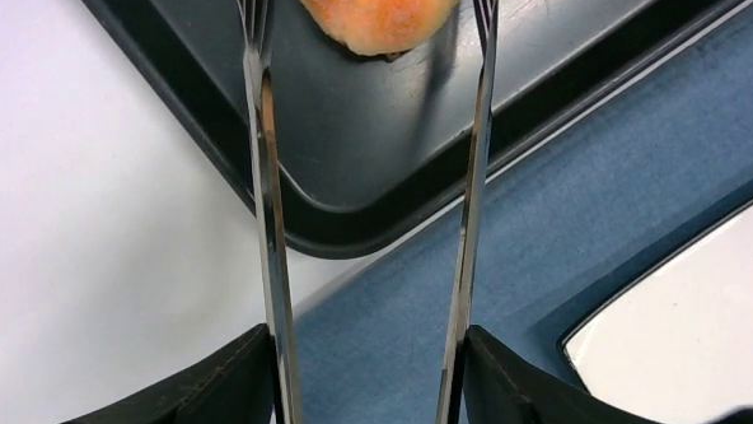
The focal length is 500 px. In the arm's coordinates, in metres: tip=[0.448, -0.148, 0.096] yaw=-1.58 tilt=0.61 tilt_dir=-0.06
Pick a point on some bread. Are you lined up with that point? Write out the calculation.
Bread: at (377, 10)
Spot straight below the gripper: (368, 269)
Offset right in the picture: about 0.005 m
Offset up in the picture: about 0.099 m
Picture right, in the arm's axes = (cos(yaw), sin(yaw)) = (cos(-1.58), sin(-1.58)) = (-0.009, -1.000)
Picture up, in the arm's axes = (-sin(yaw), cos(yaw)) = (1.000, -0.009)
Move = offset right * picture right + offset up * picture up = 0.005 * (-0.009, -1.000) + 0.099 * (1.000, -0.009) = (0.099, -0.006) m
New position = tip + move = (0.448, -0.148) + (0.099, -0.006) = (0.547, -0.154) m
Distance to move = sqrt(0.099^2 + (-0.006)^2) = 0.099 m
Lined up (within 0.02 m)? 0.099 >= 0.02, so no
